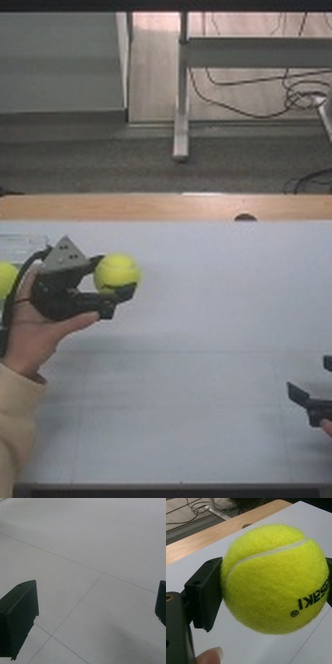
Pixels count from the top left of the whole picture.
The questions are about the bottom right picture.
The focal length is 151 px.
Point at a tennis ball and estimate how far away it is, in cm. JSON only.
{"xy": [275, 578], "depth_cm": 7.8}
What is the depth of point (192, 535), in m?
0.428
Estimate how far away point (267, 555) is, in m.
0.078
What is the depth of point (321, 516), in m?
0.499
